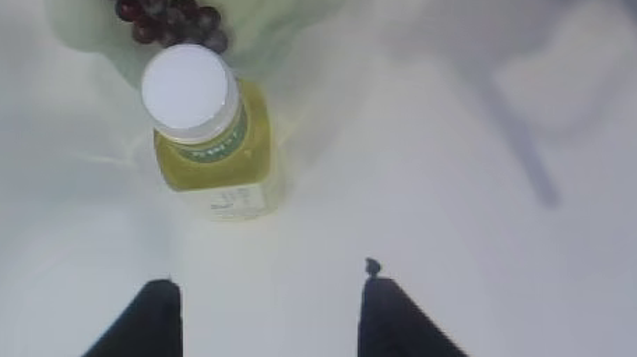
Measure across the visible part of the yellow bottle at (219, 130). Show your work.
True size: about 5.9 cm
Opposite edges: (155, 145), (268, 119)
Size in the image = sqrt((268 - 155)^2 + (145 - 119)^2) = 116 px
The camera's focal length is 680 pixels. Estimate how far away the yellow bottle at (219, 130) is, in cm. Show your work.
Depth = focal length * true size / size in the image = 680 * 5.9 / 116 = 34.6 cm
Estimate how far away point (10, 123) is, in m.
0.510
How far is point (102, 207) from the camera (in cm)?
48.9
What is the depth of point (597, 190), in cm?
45.9
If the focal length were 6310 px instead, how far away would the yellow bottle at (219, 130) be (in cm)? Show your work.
Depth = focal length * true size / size in the image = 6310 * 5.9 / 116 = 320.9 cm
